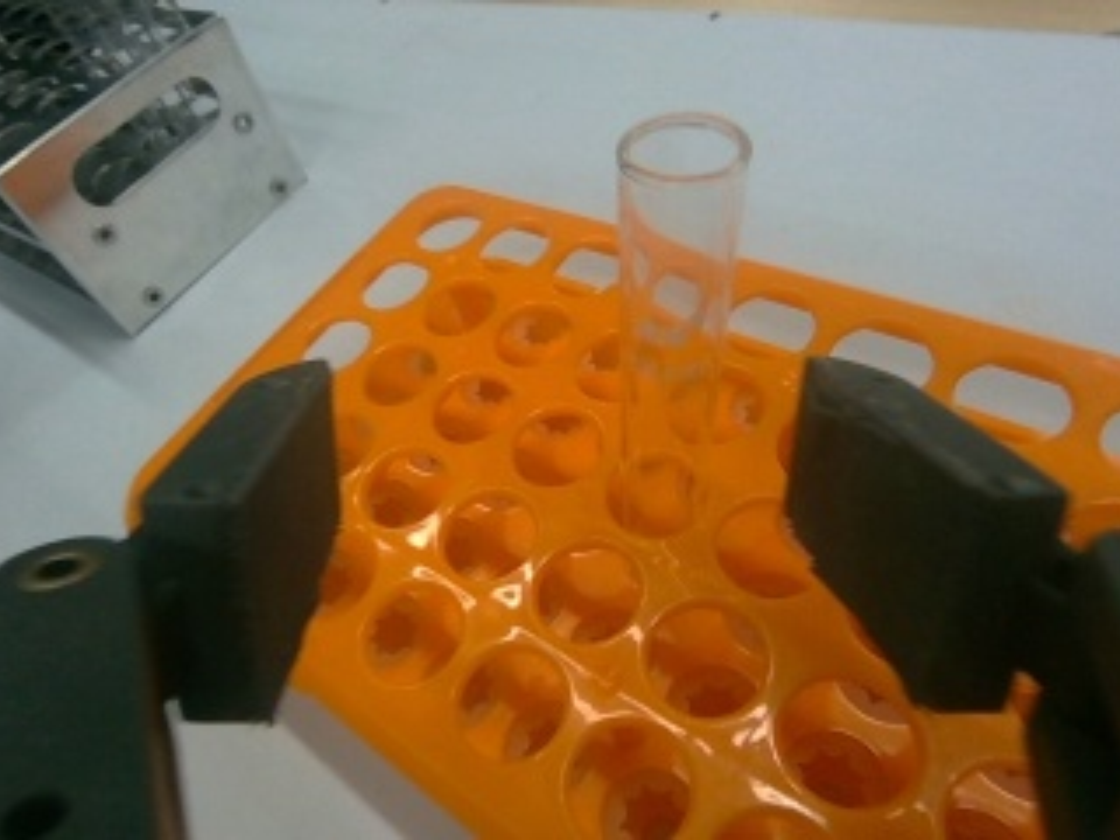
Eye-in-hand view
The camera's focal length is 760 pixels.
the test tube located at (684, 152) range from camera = 9.0 centimetres
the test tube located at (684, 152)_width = 1.4 centimetres
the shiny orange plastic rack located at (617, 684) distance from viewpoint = 11.9 centimetres
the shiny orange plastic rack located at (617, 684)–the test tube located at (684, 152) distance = 7.9 centimetres
